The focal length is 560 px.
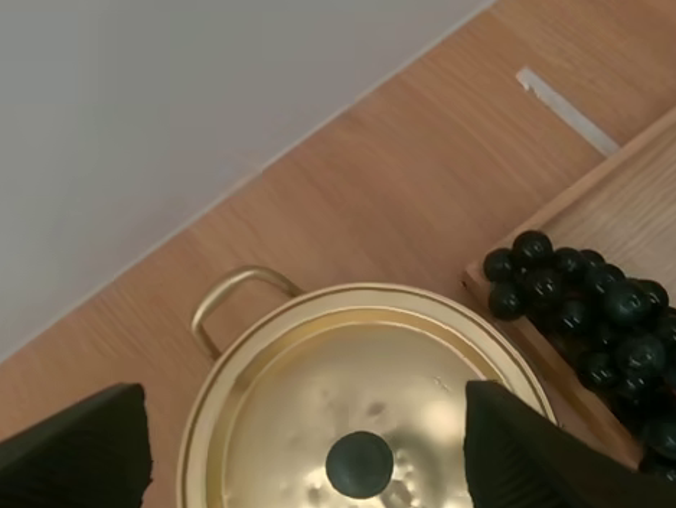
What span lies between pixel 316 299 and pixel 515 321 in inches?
4.41

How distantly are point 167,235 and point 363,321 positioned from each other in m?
0.175

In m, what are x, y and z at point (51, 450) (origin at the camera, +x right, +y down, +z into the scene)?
(-0.041, 0.028, 0.081)

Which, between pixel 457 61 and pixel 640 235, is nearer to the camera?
pixel 640 235

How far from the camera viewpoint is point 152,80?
11.10 inches

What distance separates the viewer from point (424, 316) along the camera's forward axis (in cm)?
26.4

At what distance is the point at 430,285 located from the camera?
343 millimetres

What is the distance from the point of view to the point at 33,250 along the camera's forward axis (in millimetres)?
320

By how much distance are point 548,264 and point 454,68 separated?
0.177 m

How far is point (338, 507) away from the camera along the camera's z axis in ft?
0.779

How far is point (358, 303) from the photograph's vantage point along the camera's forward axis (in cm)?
27.2

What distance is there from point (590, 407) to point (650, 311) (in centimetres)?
5.9

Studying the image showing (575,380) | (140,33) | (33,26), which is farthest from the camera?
(575,380)

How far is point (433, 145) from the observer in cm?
37.7

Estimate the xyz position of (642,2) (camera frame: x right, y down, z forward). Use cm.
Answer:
(21.5, -17.8, 38.6)

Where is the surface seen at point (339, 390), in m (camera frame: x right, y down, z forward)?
(0.001, 0.063, 0.260)

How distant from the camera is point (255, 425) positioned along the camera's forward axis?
26.5cm

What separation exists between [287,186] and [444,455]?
0.213 metres

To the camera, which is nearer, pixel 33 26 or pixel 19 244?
pixel 33 26

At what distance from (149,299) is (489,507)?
0.315 meters

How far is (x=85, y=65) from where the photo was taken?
0.254 meters

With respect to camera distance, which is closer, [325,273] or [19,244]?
[19,244]

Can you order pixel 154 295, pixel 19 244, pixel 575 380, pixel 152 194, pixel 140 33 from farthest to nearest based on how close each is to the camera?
pixel 154 295 → pixel 152 194 → pixel 19 244 → pixel 575 380 → pixel 140 33
